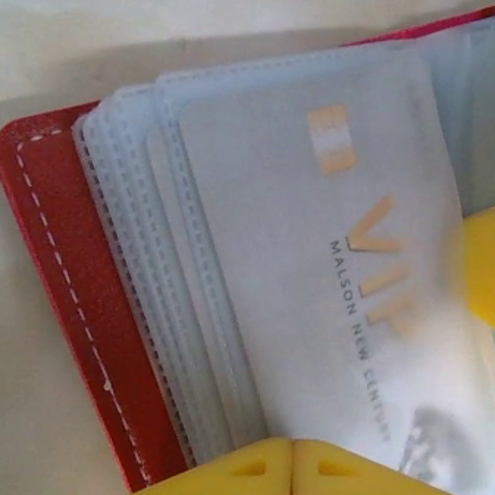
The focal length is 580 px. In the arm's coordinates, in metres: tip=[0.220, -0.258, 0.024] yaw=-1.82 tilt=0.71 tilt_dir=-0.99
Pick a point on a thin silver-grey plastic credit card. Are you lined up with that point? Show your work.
Thin silver-grey plastic credit card: pixel (341, 297)
Spot straight below the gripper: (257, 449)
Offset right in the image ≈ 0.008 m
Offset up in the image ≈ 0.028 m
Image right, in the arm's axes = (cos(yaw), sin(yaw)) = (cos(-1.82), sin(-1.82)) = (-0.247, -0.969)
Image up, in the arm's axes = (-sin(yaw), cos(yaw)) = (0.969, -0.247)
Move = offset right * image right + offset up * image up = 0.008 * (-0.247, -0.969) + 0.028 * (0.969, -0.247) = (0.025, -0.015) m
Goal = tip + move = (0.220, -0.258) + (0.025, -0.015) = (0.245, -0.273) m
Distance to move = sqrt(0.025^2 + (-0.015)^2) = 0.029 m
Lined up (within 0.02 m)? 0.029 >= 0.02, so no
